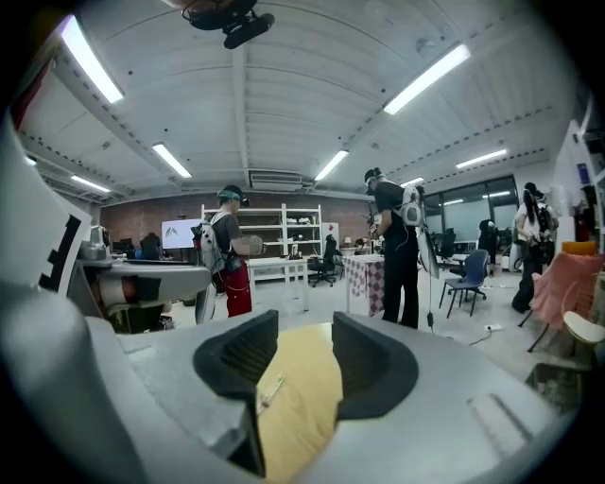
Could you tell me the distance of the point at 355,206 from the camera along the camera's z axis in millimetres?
4519

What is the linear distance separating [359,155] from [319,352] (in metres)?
3.330

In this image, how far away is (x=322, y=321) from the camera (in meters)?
1.592

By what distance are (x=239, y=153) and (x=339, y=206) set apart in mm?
3173

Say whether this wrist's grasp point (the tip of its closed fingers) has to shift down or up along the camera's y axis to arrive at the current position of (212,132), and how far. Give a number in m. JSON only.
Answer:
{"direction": "up", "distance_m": 1.726}

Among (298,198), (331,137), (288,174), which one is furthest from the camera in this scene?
(298,198)

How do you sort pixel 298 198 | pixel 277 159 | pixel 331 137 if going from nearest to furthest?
1. pixel 331 137
2. pixel 277 159
3. pixel 298 198

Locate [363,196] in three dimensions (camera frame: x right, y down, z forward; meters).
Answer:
(1.953, -1.465, 4.360)

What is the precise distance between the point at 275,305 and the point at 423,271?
381.1 centimetres

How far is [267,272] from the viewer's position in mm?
3394

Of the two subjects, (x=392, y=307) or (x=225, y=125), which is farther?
(x=225, y=125)

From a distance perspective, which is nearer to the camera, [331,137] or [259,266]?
[259,266]

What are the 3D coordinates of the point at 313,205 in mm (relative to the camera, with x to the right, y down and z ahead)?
(268, -1030, 4095)

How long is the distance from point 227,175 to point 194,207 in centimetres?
124.2

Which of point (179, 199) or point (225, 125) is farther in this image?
point (179, 199)

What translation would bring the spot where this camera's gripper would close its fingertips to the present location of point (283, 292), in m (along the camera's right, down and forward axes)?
(-0.406, 0.966, 2.544)

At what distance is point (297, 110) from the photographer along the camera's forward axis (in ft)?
4.967

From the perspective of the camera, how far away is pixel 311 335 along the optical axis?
38.5 centimetres

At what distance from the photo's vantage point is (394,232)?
1069 millimetres

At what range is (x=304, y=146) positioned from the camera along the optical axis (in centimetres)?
236.5

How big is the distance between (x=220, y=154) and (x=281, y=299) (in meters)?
2.908

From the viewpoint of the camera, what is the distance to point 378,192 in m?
1.078

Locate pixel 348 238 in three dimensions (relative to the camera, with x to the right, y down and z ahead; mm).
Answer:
(1397, -56, 4370)

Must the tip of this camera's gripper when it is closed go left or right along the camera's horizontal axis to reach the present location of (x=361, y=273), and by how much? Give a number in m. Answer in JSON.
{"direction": "right", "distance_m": 0.569}

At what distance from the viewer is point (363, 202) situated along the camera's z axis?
460.7 centimetres

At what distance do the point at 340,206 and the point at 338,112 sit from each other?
2985 mm

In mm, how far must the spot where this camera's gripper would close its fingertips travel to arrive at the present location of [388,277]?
1296
